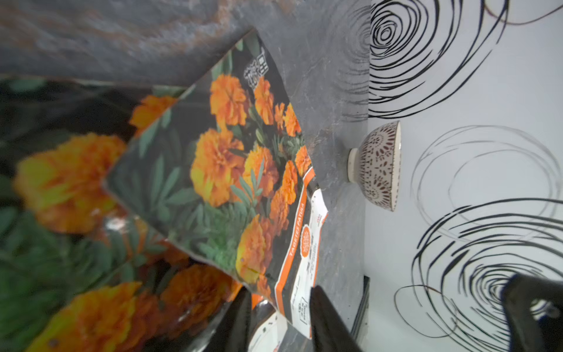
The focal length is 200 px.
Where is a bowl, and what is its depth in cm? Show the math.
Pixel: (379, 165)
Opposite edges: (373, 203), (374, 129)
Size in the image = sqrt((374 - 373)^2 + (203 - 129)^2) = 74 px
Real size: about 9.1 cm
Depth = focal length * real size / size in the image = 200 * 9.1 / 74 = 24.6 cm
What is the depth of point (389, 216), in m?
0.442
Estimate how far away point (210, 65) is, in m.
0.089
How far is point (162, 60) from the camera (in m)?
0.073
